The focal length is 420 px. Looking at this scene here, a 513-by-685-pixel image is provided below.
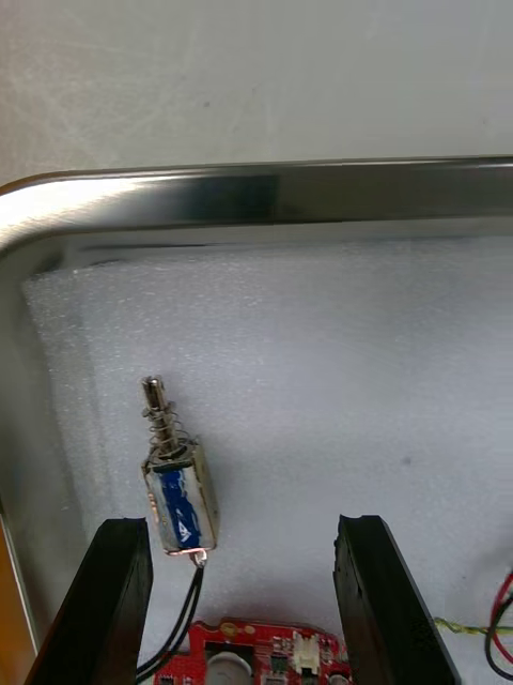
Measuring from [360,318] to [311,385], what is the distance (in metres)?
0.025

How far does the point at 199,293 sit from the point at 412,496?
0.316 ft

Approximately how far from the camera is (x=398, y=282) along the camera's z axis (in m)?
0.119

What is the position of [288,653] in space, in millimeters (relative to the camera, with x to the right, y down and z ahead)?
(14, 109, 141)

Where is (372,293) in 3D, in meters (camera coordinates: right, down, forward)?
(0.036, -0.011, 0.119)

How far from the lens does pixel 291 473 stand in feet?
0.439

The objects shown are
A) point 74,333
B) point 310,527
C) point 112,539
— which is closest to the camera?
point 112,539

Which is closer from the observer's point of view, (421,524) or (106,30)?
(106,30)

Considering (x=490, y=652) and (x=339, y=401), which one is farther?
(x=490, y=652)

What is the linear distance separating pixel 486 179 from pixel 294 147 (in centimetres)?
4.7

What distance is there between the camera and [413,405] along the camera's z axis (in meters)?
0.129

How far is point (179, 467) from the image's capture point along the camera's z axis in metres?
0.116

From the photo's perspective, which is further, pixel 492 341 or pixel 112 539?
pixel 492 341

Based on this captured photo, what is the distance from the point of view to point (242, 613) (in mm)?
148

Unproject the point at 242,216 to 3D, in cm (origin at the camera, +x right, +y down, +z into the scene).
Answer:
(-0.1, -2.3, 8.5)

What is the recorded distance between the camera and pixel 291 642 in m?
0.140

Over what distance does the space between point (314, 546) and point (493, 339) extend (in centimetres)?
8.9

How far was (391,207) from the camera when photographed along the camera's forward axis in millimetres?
86

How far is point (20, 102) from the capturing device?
0.339 ft

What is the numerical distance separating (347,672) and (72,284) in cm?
15.4

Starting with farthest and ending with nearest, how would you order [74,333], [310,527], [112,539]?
[310,527] > [74,333] > [112,539]

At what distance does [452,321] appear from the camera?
122 millimetres

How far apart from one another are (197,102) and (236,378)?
7.5 centimetres
